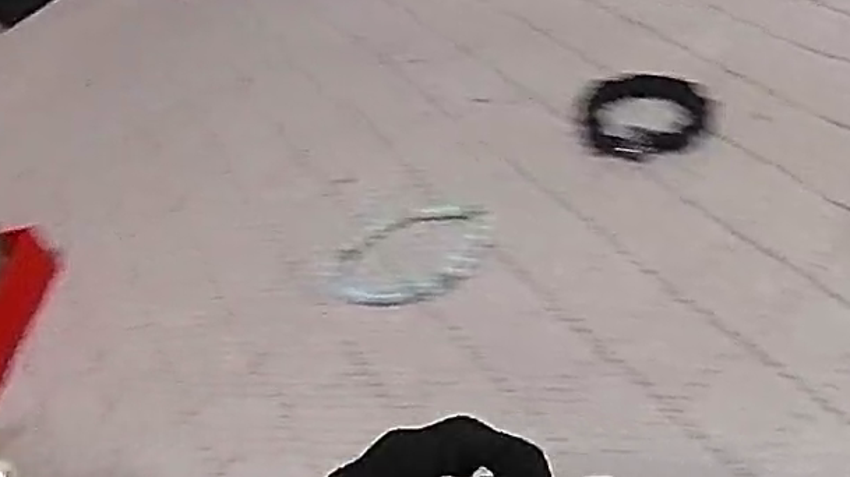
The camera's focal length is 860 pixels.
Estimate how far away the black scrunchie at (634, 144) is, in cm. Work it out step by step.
Actual size ≈ 5.6 cm
Edges: (581, 117), (709, 117)
Apparent size = 709 - 581 = 128 px
Distance from the camera = focal length × actual size / apparent size = 860 × 5.6 / 128 = 37.6 cm
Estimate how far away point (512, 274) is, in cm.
32.3
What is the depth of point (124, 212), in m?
0.430
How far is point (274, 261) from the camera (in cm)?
36.7
